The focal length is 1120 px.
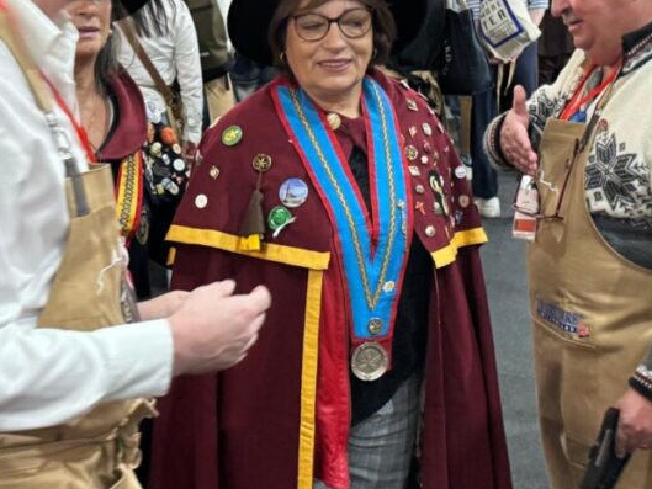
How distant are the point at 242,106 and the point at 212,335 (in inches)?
34.8

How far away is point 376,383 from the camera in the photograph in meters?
2.12

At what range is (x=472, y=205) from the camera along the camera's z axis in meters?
2.26

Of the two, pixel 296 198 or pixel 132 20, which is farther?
pixel 132 20

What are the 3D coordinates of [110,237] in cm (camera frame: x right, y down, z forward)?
(-26, -1, 136)

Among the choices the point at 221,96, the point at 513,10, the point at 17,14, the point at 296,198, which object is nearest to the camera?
the point at 17,14

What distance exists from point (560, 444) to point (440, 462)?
0.32m

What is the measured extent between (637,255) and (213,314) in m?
1.01

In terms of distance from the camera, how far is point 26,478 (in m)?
1.29

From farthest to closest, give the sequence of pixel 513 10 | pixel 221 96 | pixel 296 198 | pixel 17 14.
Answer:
1. pixel 221 96
2. pixel 513 10
3. pixel 296 198
4. pixel 17 14

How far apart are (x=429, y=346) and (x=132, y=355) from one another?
1.00 metres

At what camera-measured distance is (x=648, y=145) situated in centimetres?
197

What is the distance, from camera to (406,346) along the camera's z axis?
215 cm

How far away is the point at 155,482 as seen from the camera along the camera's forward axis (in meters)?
2.17

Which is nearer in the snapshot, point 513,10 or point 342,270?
point 342,270

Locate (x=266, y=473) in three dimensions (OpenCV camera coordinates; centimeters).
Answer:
(-11, 43, 210)

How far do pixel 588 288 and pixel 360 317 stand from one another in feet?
1.44

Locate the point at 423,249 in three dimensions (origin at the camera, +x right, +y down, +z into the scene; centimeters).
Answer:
(18, 1, 210)

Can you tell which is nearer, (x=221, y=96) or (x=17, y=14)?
(x=17, y=14)

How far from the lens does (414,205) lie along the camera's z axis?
2084mm

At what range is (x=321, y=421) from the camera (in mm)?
2088

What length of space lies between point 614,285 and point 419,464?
53cm

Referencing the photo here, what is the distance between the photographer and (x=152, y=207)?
92.2 inches
